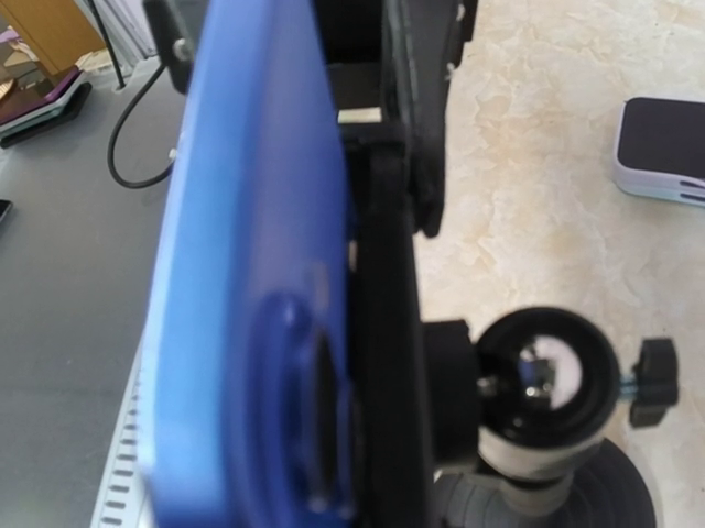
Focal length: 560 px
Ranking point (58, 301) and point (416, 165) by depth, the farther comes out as point (58, 301).
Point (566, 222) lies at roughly 34.7 centimeters from the camera.
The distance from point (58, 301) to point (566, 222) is 42.0 centimeters.
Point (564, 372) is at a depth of 9.8 centimeters.
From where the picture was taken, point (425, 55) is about 11.7 centimeters away.
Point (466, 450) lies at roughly 8.8 centimeters from the camera.
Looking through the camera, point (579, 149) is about 37.5 centimeters away.
